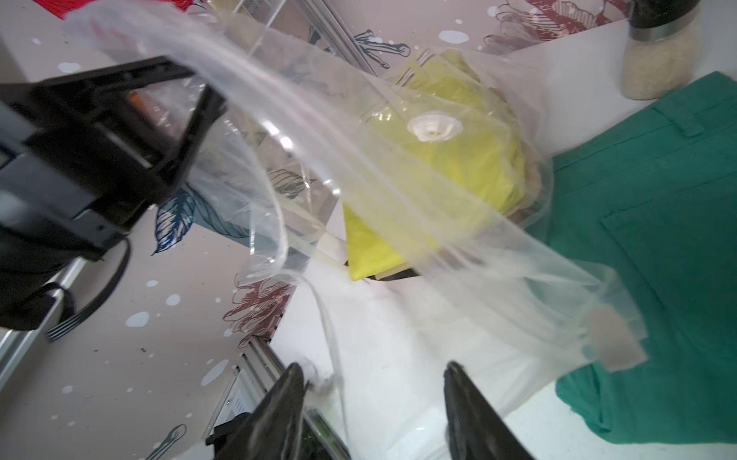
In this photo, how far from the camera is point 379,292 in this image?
1.510 ft

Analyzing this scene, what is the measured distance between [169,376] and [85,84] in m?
0.636

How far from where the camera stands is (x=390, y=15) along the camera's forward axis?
23.26 inches

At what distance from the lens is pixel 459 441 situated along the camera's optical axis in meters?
0.083

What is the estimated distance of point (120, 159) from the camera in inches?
5.37

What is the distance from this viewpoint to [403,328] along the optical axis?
0.403m

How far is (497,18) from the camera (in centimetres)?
49.7

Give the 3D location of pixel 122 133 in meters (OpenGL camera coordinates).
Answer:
(-0.130, 0.046, -0.136)

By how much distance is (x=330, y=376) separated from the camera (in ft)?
1.496

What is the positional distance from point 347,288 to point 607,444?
39.1 centimetres

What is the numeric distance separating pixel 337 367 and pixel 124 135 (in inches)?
16.77

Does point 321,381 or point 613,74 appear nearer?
point 613,74

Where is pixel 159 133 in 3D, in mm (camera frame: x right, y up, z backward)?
(-123, 51, -150)

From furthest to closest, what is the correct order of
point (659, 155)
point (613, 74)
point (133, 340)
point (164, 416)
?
point (164, 416) → point (133, 340) → point (613, 74) → point (659, 155)

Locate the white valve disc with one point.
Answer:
(434,127)

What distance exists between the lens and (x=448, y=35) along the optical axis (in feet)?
1.858

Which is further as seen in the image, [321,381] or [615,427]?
[321,381]

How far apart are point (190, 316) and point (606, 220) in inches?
28.63
